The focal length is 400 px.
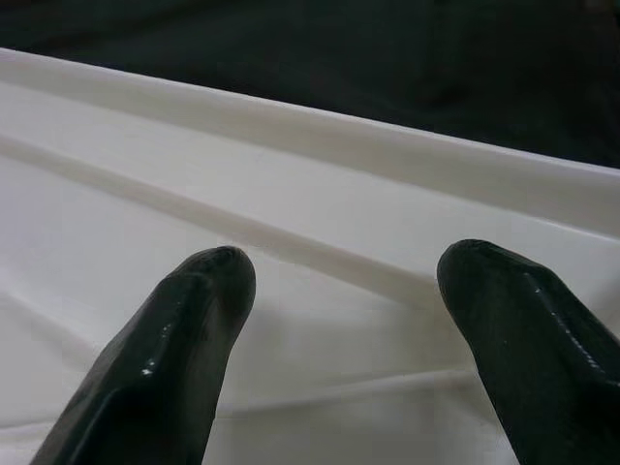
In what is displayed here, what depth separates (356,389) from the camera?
10.9 centimetres

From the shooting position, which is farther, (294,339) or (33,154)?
(33,154)

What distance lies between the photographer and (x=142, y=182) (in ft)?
0.539

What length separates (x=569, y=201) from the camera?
0.378 ft

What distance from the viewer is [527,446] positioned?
0.067 meters

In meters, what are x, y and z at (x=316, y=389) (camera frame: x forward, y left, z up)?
(0.110, -0.001, -0.045)

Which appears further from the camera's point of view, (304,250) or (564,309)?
(304,250)

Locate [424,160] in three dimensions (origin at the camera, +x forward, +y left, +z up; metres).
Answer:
(0.132, -0.037, 0.024)

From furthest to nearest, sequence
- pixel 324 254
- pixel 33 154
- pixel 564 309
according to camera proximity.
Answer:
pixel 33 154 → pixel 324 254 → pixel 564 309

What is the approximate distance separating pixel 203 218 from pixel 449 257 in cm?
9.2

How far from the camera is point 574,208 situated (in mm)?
115

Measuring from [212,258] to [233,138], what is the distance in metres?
0.087

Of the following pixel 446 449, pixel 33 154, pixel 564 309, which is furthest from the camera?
pixel 33 154

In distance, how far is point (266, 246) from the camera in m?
0.138

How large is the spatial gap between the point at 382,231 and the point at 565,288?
0.214 feet

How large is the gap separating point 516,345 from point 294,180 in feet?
0.311

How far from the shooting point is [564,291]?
0.068 m

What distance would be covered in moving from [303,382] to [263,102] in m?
0.107

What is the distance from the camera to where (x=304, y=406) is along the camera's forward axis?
10.8 centimetres

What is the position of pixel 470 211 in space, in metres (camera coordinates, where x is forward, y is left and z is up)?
(0.123, -0.049, 0.006)

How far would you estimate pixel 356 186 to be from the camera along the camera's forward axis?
13.7cm

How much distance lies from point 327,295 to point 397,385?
3.4cm
